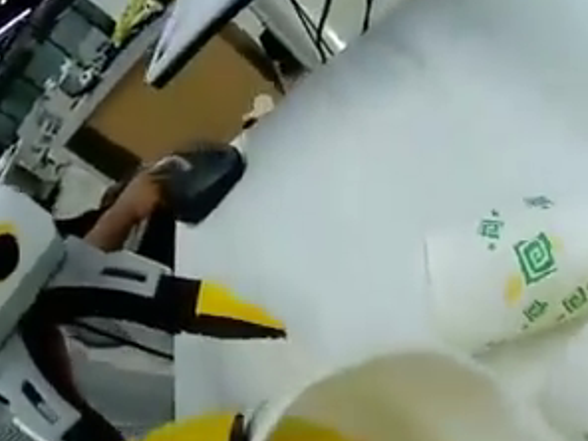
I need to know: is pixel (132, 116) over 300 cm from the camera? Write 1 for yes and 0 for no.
0
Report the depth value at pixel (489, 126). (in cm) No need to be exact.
27 cm
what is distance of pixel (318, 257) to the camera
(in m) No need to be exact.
0.31 m
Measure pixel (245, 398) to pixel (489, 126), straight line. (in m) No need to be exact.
0.26 m
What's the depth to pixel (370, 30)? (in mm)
432 mm
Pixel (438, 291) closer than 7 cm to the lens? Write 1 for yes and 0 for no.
0
